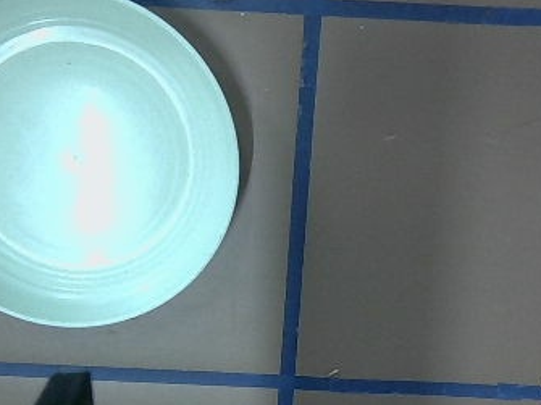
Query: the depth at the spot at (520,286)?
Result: 0.474 m.
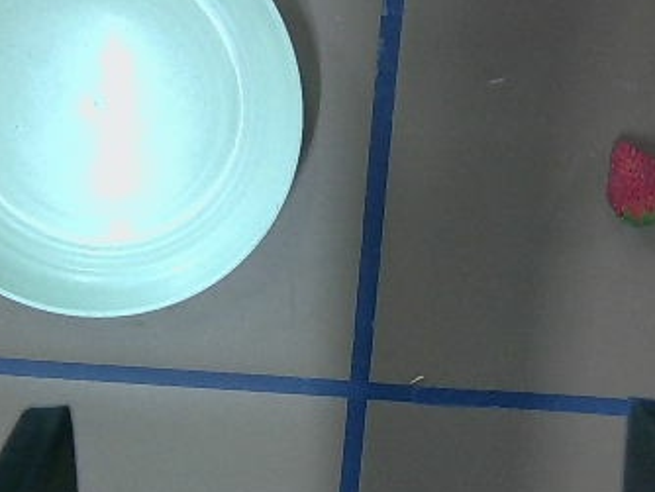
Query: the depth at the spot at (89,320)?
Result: 0.464 m.
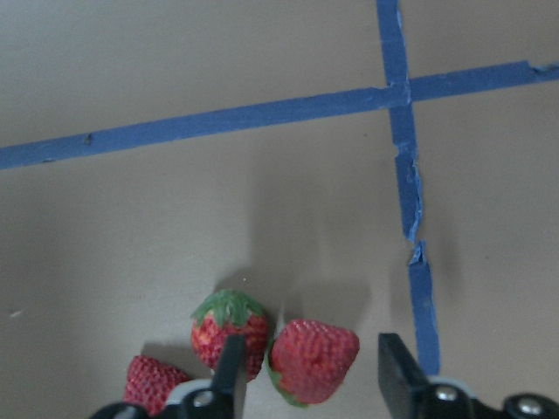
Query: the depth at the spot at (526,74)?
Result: 0.167 m.
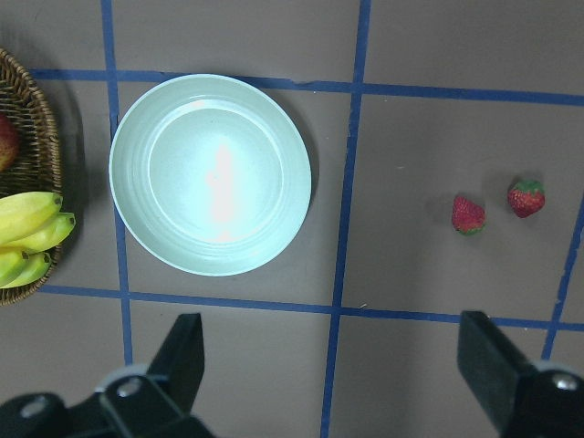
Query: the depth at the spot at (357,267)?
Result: 0.457 m.
